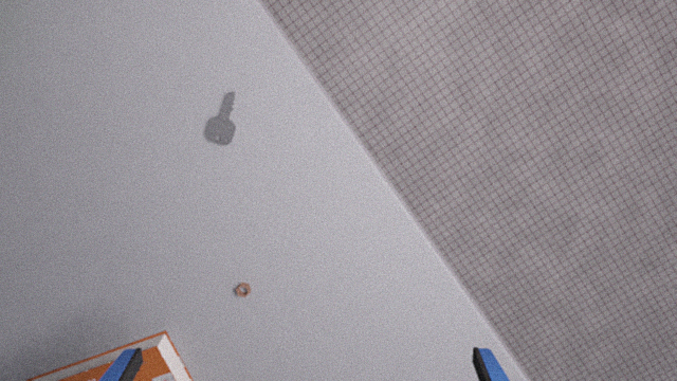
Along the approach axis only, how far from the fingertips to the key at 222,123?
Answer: Something like 23.5 cm.
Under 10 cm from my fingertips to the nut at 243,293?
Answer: No
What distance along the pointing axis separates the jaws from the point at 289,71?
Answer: 23.9 cm or so.
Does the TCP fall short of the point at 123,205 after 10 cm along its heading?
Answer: Yes
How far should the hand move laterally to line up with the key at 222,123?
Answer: Approximately 7.2 cm to the left.
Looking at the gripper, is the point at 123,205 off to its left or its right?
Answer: Confirmed: left.
